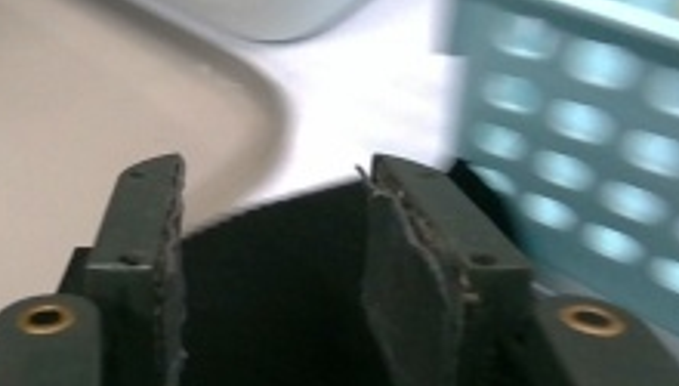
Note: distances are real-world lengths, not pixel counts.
Q: Next, the distance between the point at column 492, row 78 and the point at column 665, row 202. Roughly is fine.
A: Around 0.04 metres.
Q: Next, the distance between the point at column 662, row 186 and the point at column 495, row 264. Roughly is fine.
A: Around 0.08 metres.
Q: Next, the distance between the point at column 205, row 165 and the point at column 396, row 72. Roughly is fine.
A: Around 0.08 metres.
